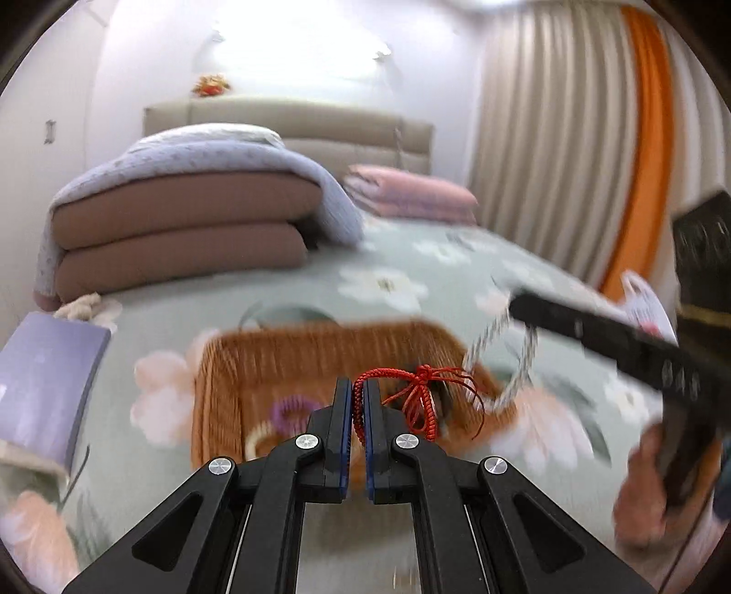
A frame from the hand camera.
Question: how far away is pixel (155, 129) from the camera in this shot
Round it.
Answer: 98 centimeters

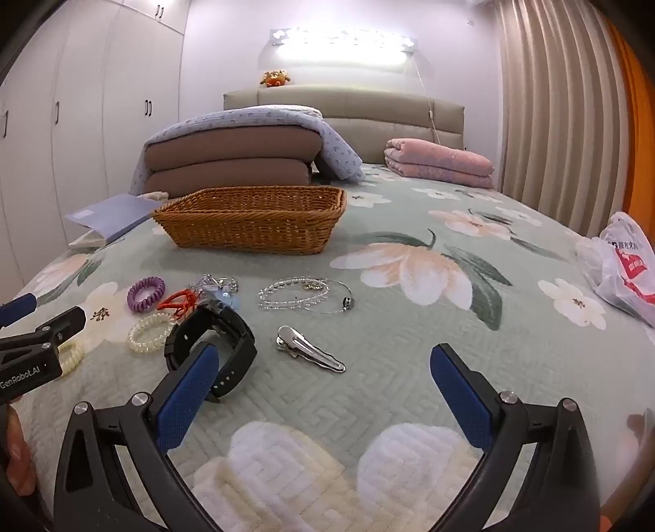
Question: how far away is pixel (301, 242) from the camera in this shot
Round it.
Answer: 31 centimeters

